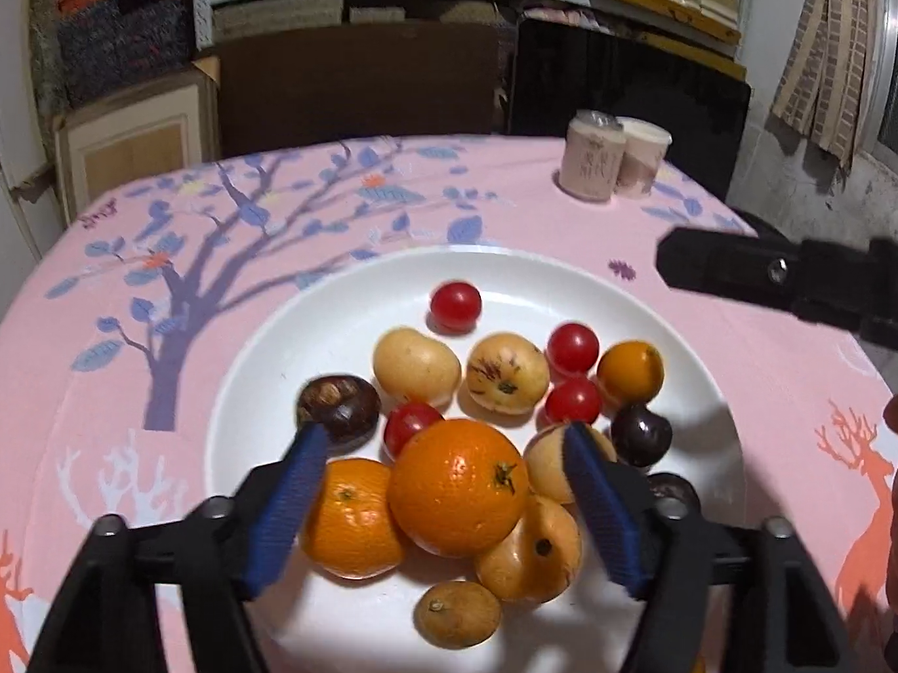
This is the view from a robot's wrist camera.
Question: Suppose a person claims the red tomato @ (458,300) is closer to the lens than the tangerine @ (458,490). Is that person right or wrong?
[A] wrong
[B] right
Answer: [A] wrong

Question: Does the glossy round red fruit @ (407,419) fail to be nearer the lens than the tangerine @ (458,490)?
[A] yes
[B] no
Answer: [A] yes

